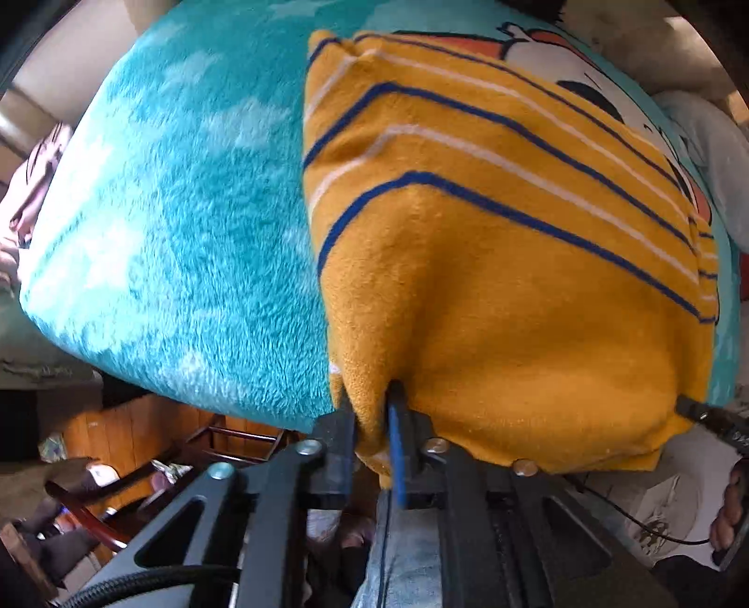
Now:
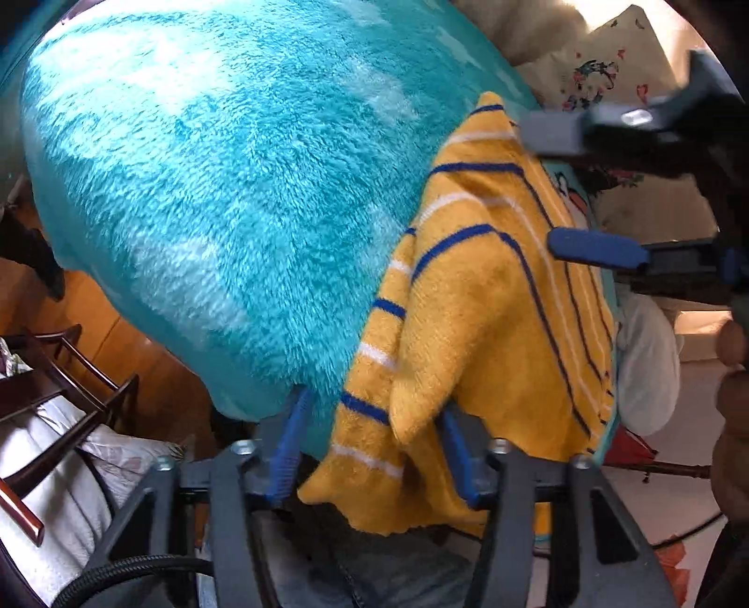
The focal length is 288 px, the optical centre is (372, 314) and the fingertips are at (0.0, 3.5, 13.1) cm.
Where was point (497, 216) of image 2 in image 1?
[388, 159]
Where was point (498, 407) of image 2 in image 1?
[505, 362]
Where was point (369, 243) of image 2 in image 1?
[300, 270]
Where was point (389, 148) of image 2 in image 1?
[275, 167]
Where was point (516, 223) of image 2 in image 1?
[415, 148]
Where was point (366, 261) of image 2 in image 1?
[306, 286]
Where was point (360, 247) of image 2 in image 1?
[295, 278]
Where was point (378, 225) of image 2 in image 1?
[301, 245]
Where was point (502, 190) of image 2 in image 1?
[379, 126]
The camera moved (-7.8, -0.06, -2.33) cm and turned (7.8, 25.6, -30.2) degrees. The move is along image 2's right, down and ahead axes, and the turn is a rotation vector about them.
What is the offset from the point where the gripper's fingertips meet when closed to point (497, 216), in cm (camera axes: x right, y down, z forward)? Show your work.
Match in image 1: (388, 159)
Lens distortion: large, but it mostly cancels out here
With the camera's turn undone = (388, 159) rotated by (-7.8, -25.6, 30.2) degrees = (329, 198)
Parallax in x = 329 - 497 = -168 px
Pixels from centre = 329 - 372 = -43 px
Depth = (focal length * move right - pixels from centre * move ahead) / parallax = (288 * (-7.8) - (-43) * (-2.33)) / (-168) = (-2246.4 - 100.19) / (-168) = -2346.59 / (-168) = 14.0 cm
Right of the camera: about 6.8 cm
Down from the camera: about -5.3 cm
Offset = (right, down, depth) - fingertips = (6.8, -5.3, 14.0) - (0.0, 3.5, 13.1) = (6.8, -8.8, 0.9) cm
Between the fingers? no
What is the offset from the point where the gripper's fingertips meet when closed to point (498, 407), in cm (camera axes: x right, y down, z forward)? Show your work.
Match in image 1: (505, 362)
Lens distortion: large, but it mostly cancels out here
With the camera's turn undone = (505, 362) rotated by (-7.8, -25.6, 30.2) degrees = (326, 424)
Parallax in x = 326 - 498 = -172 px
Pixels from centre = 326 - 372 = -46 px
Depth = (focal length * move right - pixels from centre * move ahead) / parallax = (288 * (-7.8) - (-46) * (-2.33)) / (-172) = (-2246.4 - 107.18) / (-172) = -2353.58 / (-172) = 13.7 cm
Right of the camera: about 6.7 cm
Down from the camera: about 5.0 cm
Offset = (right, down, depth) - fingertips = (6.7, 5.0, 13.7) - (0.0, 3.5, 13.1) = (6.7, 1.5, 0.6) cm
Between the fingers? no
